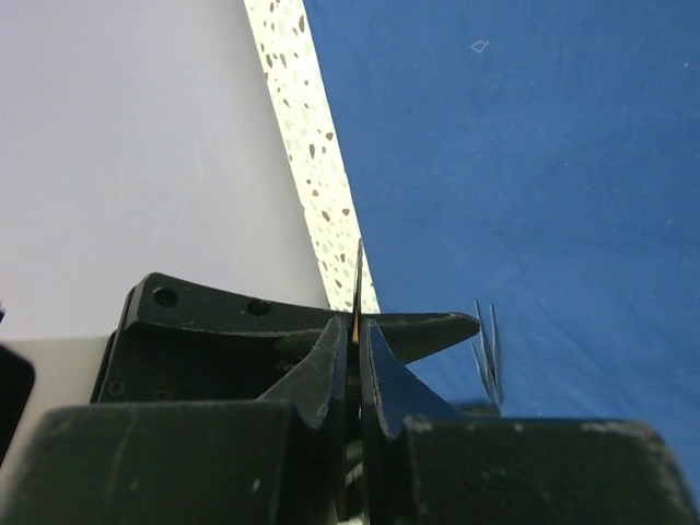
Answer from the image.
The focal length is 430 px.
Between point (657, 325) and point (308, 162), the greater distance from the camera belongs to point (308, 162).
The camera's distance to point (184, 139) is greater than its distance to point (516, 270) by 239 mm.
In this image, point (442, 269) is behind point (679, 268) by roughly 203 mm.
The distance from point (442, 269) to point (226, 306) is 358 mm.
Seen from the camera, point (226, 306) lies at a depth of 159 mm.
